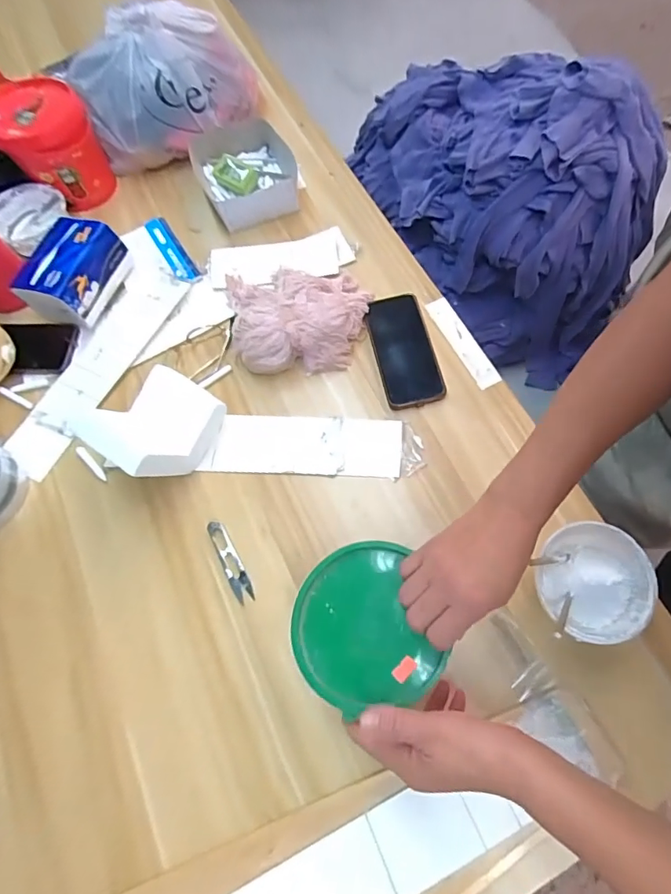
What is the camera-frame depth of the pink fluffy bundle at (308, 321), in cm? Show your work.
Edges: (228, 298), (371, 298)
Actual size parallel to the image plane: about 19.2 cm
Apparent size = 371 - 228 = 143 px
Focal length: about 490 px
Depth = focal length * actual size / apparent size = 490 * 19.2 / 143 = 65.8 cm
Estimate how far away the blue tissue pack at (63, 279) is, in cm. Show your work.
Edges: (107, 225), (42, 317)
Actual size parallel to the image plane: about 15.7 cm
Apparent size = sqrt((107 - 42)^2 + (317 - 225)^2) = 113 px
Depth = focal length * actual size / apparent size = 490 * 15.7 / 113 = 68.1 cm
